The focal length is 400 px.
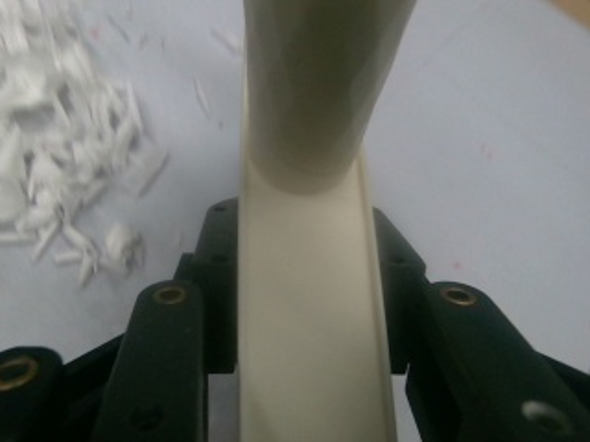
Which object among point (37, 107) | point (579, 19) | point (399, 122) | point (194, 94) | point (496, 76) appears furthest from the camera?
point (579, 19)

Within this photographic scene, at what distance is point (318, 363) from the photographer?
72 mm

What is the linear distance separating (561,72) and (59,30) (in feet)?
1.071

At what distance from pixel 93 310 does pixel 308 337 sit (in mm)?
108

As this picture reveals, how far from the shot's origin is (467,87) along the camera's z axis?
26.5cm

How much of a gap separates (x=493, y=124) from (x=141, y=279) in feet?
0.740

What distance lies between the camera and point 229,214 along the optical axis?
0.101m

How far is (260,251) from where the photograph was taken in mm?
82

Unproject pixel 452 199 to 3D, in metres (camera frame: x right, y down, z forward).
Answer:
(0.084, -0.011, 0.223)

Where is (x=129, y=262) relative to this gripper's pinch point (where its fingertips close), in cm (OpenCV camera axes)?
(-6.6, 1.0, 4.5)

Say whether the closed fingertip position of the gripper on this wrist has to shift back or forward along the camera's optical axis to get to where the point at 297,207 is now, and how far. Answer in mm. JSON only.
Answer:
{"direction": "back", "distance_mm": 24}

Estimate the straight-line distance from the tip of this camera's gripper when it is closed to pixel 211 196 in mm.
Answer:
80

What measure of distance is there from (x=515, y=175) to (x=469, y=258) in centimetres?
7.0

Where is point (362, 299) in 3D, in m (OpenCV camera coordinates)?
(0.013, 0.015, 0.079)

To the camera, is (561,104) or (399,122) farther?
(561,104)

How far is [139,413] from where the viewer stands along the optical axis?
48 millimetres

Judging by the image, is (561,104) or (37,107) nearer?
(37,107)

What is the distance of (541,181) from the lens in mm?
249

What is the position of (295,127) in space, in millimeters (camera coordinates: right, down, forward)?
(0, -18, 79)

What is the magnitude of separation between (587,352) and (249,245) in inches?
8.02

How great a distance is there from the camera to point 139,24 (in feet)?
0.688

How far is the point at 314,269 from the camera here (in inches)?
3.20

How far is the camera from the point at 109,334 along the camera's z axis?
145 mm

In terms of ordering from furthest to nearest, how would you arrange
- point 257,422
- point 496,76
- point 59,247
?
point 496,76 → point 59,247 → point 257,422

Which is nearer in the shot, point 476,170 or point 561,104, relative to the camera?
point 476,170

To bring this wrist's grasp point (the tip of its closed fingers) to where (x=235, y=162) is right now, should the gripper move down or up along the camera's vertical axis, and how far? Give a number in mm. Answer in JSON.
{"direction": "up", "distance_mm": 34}

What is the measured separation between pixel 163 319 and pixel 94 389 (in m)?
0.016
